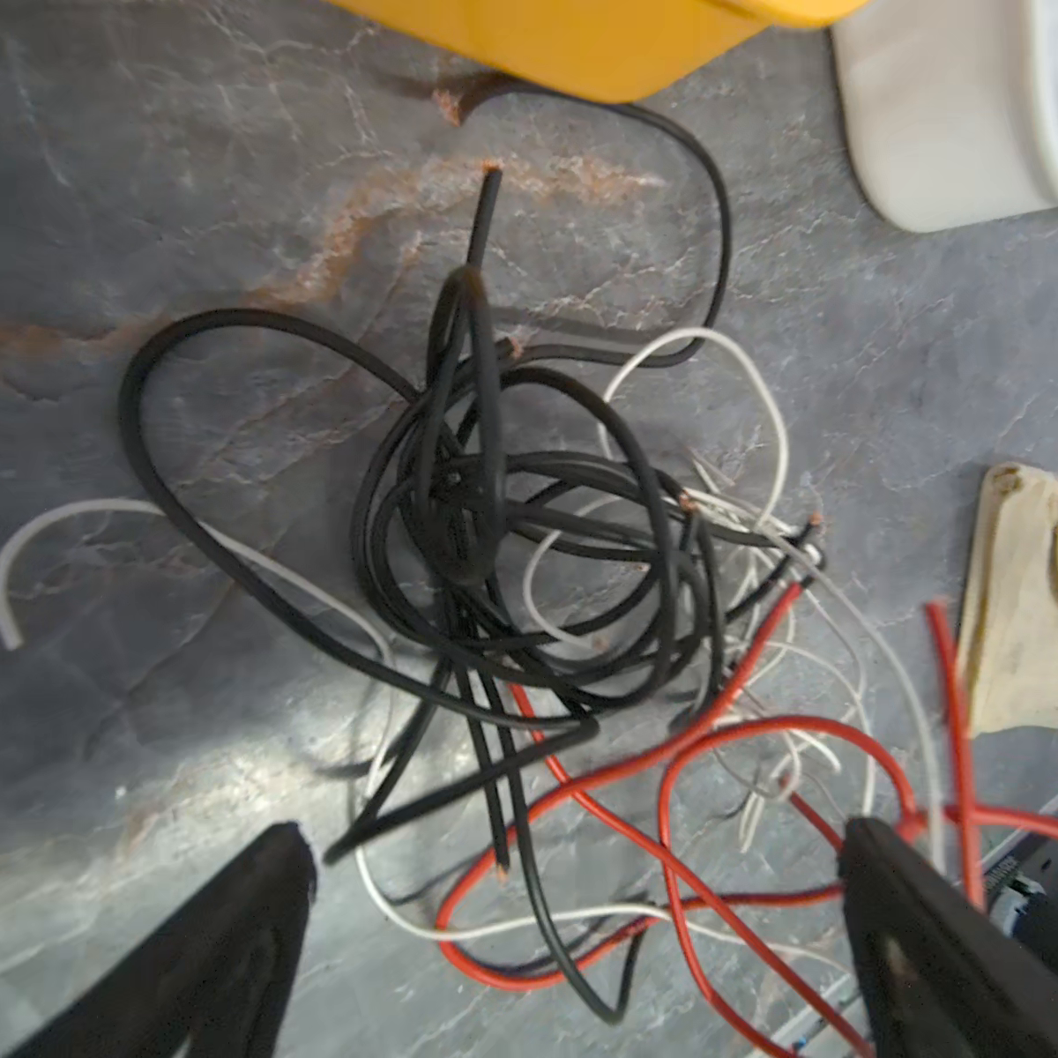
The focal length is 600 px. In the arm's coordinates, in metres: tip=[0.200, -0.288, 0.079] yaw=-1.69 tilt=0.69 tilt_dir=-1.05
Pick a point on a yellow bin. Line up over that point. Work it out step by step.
Yellow bin: pixel (601, 49)
Where the gripper would land: (411, 723)
Offset right in the image: about 0.032 m
Offset up in the image: about 0.141 m
Image right, in the arm's axes = (cos(yaw), sin(yaw)) = (cos(-1.69), sin(-1.69)) = (-0.119, -0.993)
Image up, in the arm's axes = (-sin(yaw), cos(yaw)) = (0.993, -0.119)
Move = offset right * image right + offset up * image up = 0.032 * (-0.119, -0.993) + 0.141 * (0.993, -0.119) = (0.136, -0.049) m
Target = tip + move = (0.200, -0.288) + (0.136, -0.049) = (0.336, -0.337) m
Distance to move = sqrt(0.136^2 + (-0.049)^2) = 0.145 m
Lined up before the move (within 0.02 m)? 0.145 >= 0.02, so no
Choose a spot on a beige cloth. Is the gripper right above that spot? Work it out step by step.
Beige cloth: pixel (1054, 619)
Where the gripper would land: (411, 723)
Offset right in the image: about 0.384 m
Offset up in the image: about -0.024 m (measured parallel to the ground, though from here the point appears above the landing spot)
Image right, in the arm's axes = (cos(yaw), sin(yaw)) = (cos(-1.69), sin(-1.69)) = (-0.119, -0.993)
Image up, in the arm's axes = (-sin(yaw), cos(yaw)) = (0.993, -0.119)
Move = offset right * image right + offset up * image up = 0.384 * (-0.119, -0.993) + (-0.024) * (0.993, -0.119) = (-0.070, -0.378) m
Target = tip + move = (0.200, -0.288) + (-0.070, -0.378) = (0.130, -0.666) m
Distance to move = sqrt((-0.070)^2 + (-0.378)^2) = 0.384 m
Lined up (within 0.02 m)? 0.384 >= 0.02, so no
